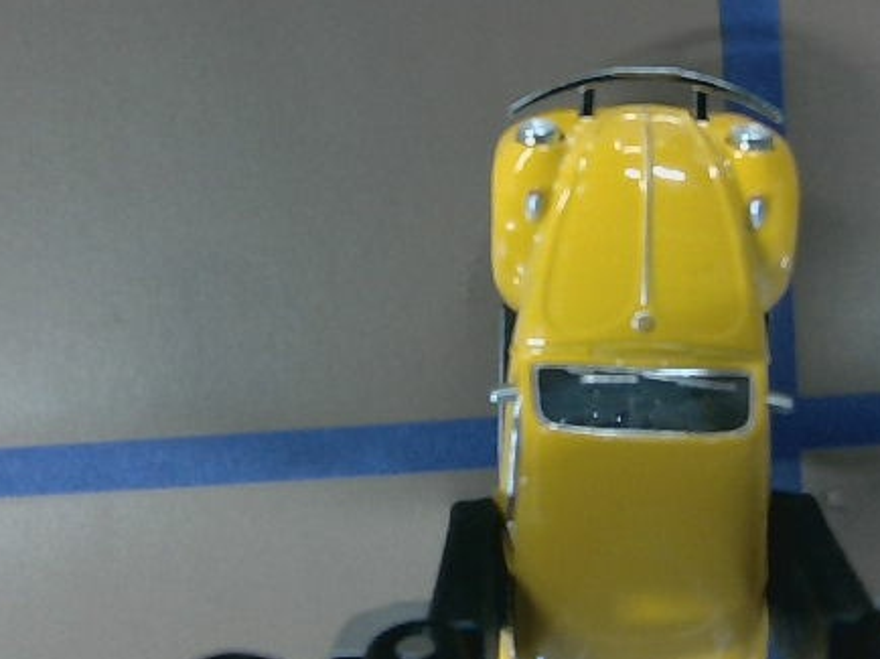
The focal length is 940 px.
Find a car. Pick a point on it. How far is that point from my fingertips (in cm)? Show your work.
Where the fingertips would meet: pixel (629, 559), depth ≈ 16.0 cm
Car: pixel (645, 343), depth ≈ 13.2 cm
Forward = object depth − fingertip depth = 13.2 − 16.0 = -2.8 cm
Right of the fingertips ≈ 0.0 cm
Down from the fingertips ≈ -4.0 cm
Straight-line distance = √(forward² + right² + down²) = √((-2.8)² + 0.0² + (-4.0)²) = 4.9 cm
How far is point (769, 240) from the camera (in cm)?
13.9
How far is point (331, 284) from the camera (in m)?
0.178
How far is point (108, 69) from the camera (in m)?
0.176
